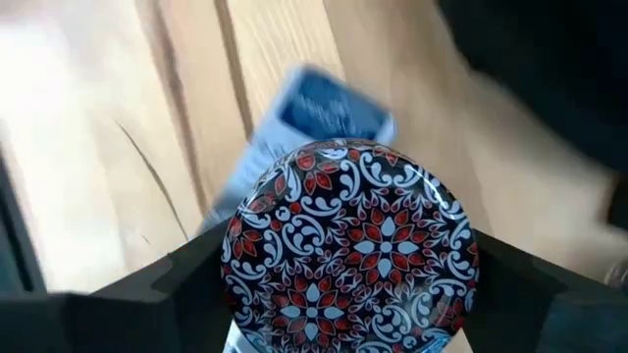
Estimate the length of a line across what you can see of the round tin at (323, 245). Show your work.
Actual size: about 5.8 cm
Endpoints: (222, 245), (476, 245)
Apparent size = 476 - 222 = 254 px
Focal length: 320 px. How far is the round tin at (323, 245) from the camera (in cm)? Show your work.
Distance from the camera = focal length * actual size / apparent size = 320 * 5.8 / 254 = 7.3 cm
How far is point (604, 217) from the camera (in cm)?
13.8
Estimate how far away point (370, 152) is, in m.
0.07
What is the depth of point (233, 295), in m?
0.07
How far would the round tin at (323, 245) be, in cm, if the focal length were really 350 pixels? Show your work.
Distance from the camera = focal length * actual size / apparent size = 350 * 5.8 / 254 = 8.0 cm
